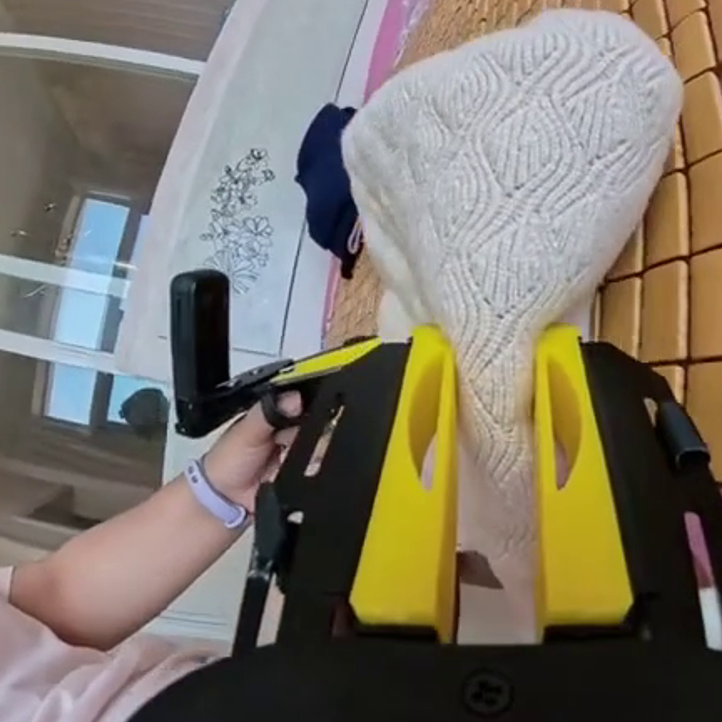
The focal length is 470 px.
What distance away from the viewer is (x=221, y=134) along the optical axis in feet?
3.38

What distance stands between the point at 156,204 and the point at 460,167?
1.07 m

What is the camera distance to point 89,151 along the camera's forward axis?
3.685 feet

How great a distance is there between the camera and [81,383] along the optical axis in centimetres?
110.0

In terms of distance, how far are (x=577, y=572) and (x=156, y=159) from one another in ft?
4.40

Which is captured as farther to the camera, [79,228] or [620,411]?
[79,228]

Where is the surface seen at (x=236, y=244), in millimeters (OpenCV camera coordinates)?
(-280, -246, 1014)

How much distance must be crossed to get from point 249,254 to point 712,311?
99.9 centimetres

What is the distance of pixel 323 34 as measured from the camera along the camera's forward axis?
42.28 inches

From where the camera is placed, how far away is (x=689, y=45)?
4.31 inches

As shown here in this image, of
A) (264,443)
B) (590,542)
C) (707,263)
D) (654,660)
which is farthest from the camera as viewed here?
(264,443)

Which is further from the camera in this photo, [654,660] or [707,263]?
[707,263]

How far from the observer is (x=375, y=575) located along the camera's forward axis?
0.07 m

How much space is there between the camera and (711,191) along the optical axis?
10.2cm

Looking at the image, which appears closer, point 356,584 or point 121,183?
point 356,584

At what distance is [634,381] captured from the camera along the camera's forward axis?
8.5cm

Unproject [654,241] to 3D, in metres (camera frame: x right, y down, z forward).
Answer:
(0.092, -0.038, 0.126)

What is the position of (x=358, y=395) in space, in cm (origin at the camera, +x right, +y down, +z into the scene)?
(-0.1, 0.7, 9.7)

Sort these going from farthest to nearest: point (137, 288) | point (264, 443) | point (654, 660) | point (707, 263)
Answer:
point (137, 288) > point (264, 443) > point (707, 263) > point (654, 660)

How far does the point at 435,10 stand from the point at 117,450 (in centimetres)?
115.3

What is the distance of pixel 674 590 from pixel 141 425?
48.01 inches

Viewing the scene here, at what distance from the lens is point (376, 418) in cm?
9.1

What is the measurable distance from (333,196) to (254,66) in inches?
25.44
